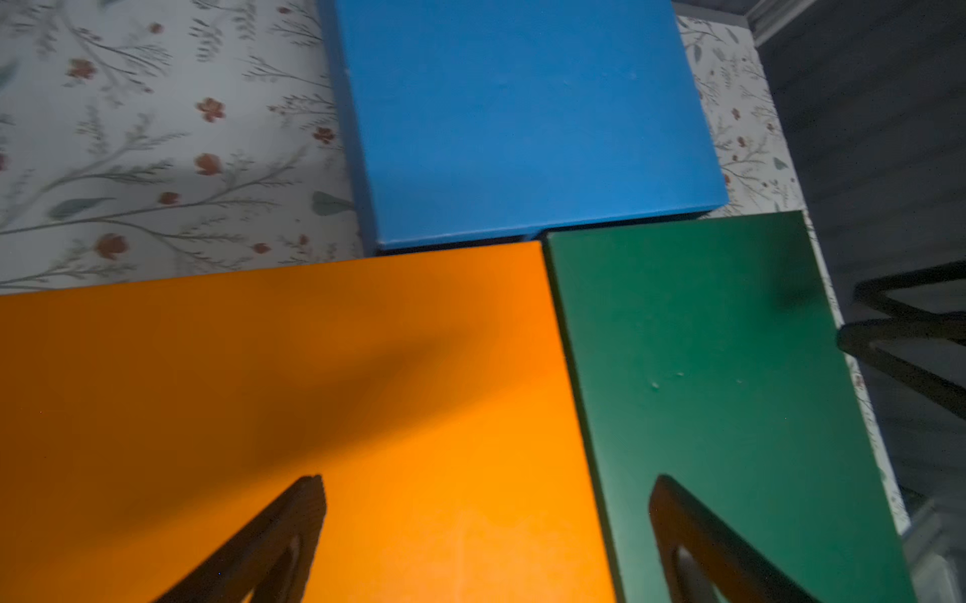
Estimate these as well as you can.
> Based on the image, should the gripper go left or right to retreat from the orange shoebox @ <380, 373>?
Right
> is the blue box @ <521, 118> sitting to the left of the fingers? (yes/no)
No
> To drag the orange shoebox @ <380, 373> across to the blue box @ <521, 118>, does it go up or down in the image?
Up
